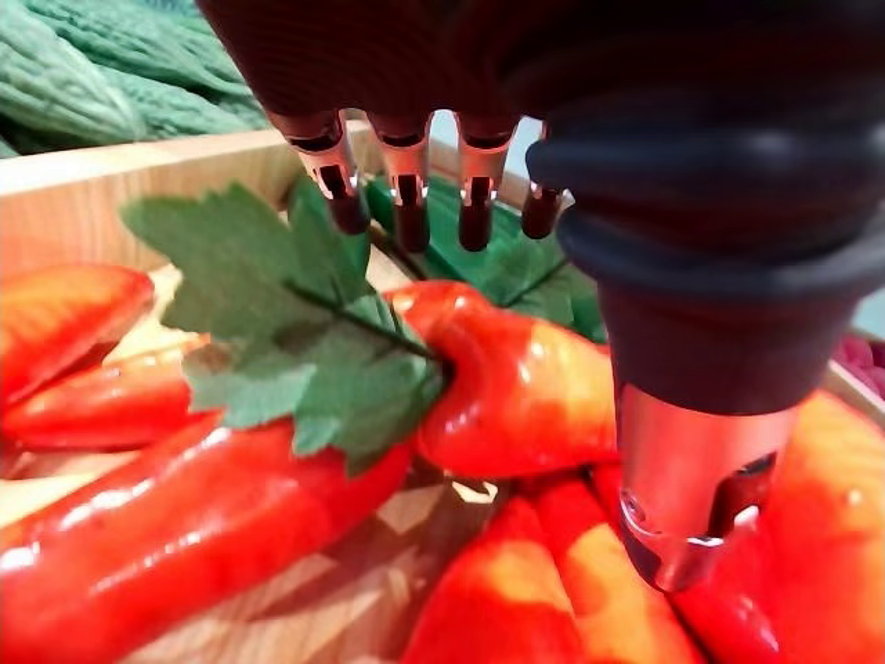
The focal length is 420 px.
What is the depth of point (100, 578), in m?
0.094
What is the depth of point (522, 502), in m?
0.152
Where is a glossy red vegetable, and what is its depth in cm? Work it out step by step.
Location: (216, 508)
Endpoints: (146, 449), (227, 597)
Span in the image = √((227 − 146)² + (597 − 449)²) = 169 px
Real span ≈ 4.5 cm
Depth = focal length × real span ÷ span in the image = 420 × 4.5 ÷ 169 = 11.2 cm
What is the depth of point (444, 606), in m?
0.117
